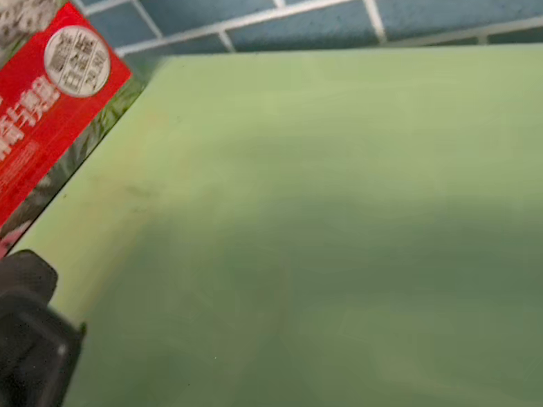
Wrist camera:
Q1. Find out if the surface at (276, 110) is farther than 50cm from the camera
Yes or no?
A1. no

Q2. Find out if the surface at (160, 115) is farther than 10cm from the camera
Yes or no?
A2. yes

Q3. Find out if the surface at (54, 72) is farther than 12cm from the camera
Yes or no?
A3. yes

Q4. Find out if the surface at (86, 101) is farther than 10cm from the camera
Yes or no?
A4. yes

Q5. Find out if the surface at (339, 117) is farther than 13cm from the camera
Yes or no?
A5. yes

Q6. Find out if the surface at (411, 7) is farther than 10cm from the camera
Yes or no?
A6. yes

